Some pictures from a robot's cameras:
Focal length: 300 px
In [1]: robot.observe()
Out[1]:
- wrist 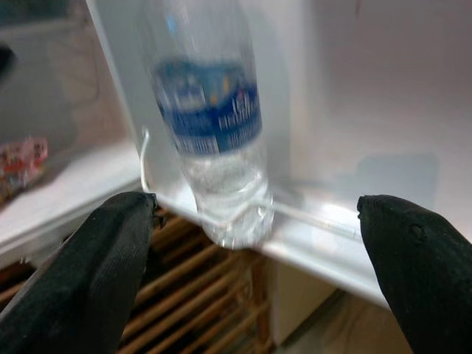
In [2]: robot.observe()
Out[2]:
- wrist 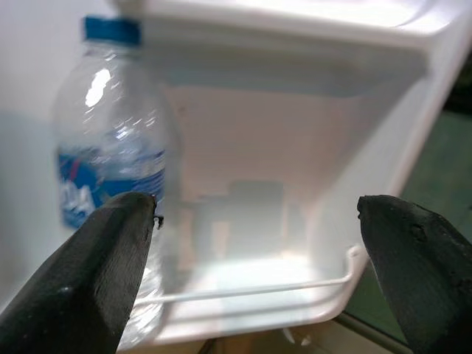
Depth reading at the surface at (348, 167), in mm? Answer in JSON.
{"estimate_mm": 249}

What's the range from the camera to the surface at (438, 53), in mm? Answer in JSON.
{"estimate_mm": 175}

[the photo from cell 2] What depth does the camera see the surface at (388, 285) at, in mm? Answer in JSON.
{"estimate_mm": 85}

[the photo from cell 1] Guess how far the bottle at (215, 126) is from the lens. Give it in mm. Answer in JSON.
{"estimate_mm": 171}

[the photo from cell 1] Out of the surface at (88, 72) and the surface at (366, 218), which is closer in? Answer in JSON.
{"estimate": "surface at (366, 218)"}

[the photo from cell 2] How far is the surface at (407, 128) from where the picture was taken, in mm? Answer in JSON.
{"estimate_mm": 200}

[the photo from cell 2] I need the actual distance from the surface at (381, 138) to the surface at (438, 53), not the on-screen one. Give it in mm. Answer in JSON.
{"estimate_mm": 63}

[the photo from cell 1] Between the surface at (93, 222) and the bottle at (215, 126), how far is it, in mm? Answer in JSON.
{"estimate_mm": 110}

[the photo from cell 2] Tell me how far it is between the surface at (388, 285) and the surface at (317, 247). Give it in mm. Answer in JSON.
{"estimate_mm": 213}

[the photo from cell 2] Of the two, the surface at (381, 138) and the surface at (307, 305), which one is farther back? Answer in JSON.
{"estimate": "surface at (307, 305)"}

